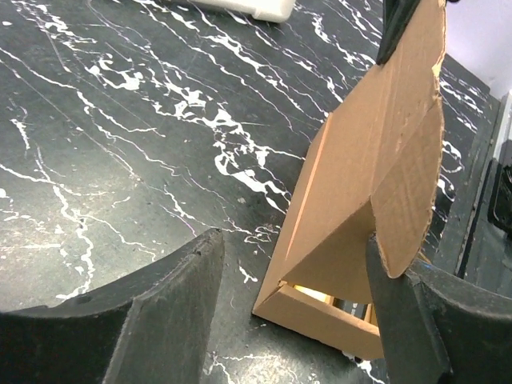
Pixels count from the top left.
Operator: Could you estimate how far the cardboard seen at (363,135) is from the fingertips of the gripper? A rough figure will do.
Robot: 3 inches
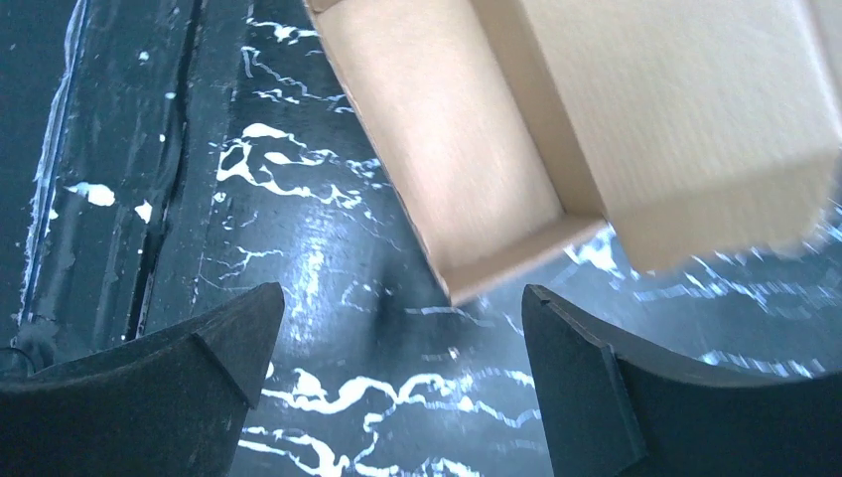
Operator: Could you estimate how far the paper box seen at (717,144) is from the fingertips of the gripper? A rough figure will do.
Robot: 5 inches
